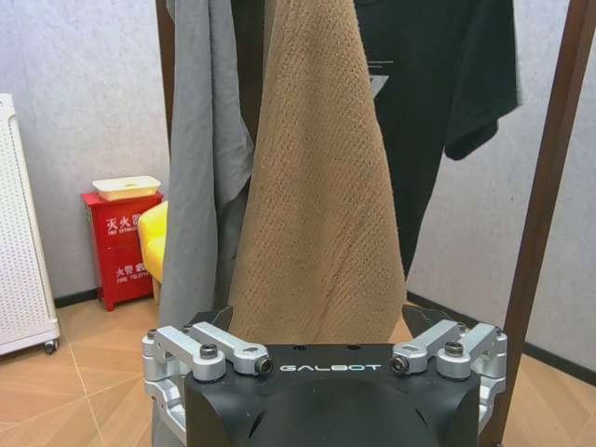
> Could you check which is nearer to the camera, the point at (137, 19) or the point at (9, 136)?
The point at (9, 136).
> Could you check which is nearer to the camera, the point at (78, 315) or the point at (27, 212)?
The point at (27, 212).
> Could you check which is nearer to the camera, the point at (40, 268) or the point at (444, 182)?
The point at (40, 268).
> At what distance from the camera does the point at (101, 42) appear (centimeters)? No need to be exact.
177 centimeters.
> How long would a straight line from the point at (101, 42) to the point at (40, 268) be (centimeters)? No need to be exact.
111 centimeters.
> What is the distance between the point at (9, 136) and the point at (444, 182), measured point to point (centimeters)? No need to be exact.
181 centimeters.
